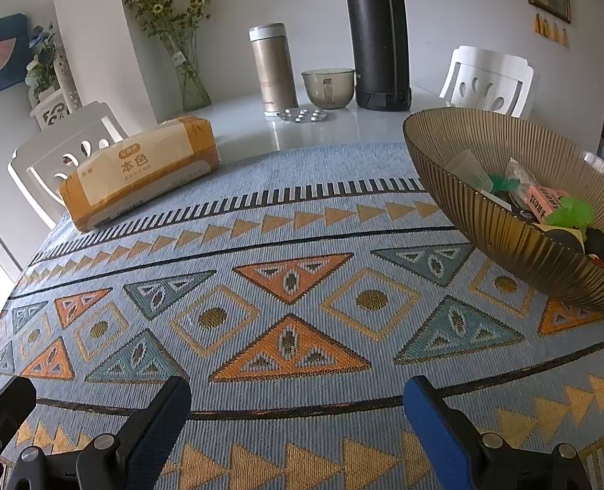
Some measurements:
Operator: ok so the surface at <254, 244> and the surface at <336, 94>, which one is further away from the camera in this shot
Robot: It's the surface at <336, 94>.
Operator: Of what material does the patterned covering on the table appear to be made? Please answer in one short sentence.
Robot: It appears to be made of woven fabric.
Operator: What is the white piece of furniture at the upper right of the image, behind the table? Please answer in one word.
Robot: Chair
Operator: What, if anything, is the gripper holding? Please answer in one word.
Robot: Nothing
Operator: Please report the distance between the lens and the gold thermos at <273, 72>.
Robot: It's 19.6 inches away.
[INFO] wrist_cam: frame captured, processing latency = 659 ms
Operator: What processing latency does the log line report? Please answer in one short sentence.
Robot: The reported processing latency is 659 ms.
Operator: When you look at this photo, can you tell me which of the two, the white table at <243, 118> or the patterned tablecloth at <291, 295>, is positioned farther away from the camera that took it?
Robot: The white table.
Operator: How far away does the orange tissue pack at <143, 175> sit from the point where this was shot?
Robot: About 11.8 inches.
